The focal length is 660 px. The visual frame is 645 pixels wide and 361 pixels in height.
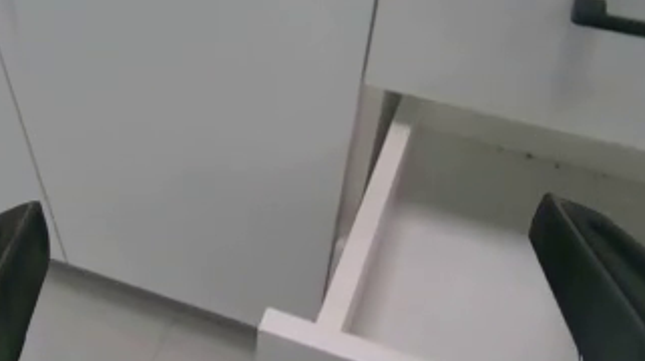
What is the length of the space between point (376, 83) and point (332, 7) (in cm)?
7.1

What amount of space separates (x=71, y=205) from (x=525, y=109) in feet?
1.727

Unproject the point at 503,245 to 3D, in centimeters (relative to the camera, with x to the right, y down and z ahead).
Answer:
(17.0, 6.3, 66.6)

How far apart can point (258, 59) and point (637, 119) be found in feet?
0.948

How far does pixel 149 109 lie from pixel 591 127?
0.381 meters

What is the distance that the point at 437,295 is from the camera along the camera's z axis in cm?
61.7

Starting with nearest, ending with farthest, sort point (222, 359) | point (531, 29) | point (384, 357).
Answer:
point (384, 357) → point (531, 29) → point (222, 359)

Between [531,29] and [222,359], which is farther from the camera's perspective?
[222,359]

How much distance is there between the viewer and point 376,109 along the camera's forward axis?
0.575m

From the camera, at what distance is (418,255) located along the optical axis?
646mm

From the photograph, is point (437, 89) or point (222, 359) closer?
point (437, 89)

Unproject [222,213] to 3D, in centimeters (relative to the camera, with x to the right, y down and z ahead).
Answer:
(-11.1, 3.5, 71.4)

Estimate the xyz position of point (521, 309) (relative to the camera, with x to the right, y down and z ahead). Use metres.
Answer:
(0.175, 0.116, 0.617)

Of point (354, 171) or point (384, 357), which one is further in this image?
point (354, 171)

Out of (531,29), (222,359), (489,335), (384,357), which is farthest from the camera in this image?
(222,359)

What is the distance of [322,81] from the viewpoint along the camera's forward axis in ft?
1.856

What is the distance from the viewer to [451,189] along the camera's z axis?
70.8 centimetres

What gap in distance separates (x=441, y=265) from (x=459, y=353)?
9.3 cm

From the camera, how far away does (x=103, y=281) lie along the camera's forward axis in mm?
964

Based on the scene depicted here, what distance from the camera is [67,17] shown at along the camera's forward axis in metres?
0.590

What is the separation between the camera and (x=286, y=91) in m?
0.581

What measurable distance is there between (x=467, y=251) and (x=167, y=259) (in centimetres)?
35.7

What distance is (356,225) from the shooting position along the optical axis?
1.613 ft
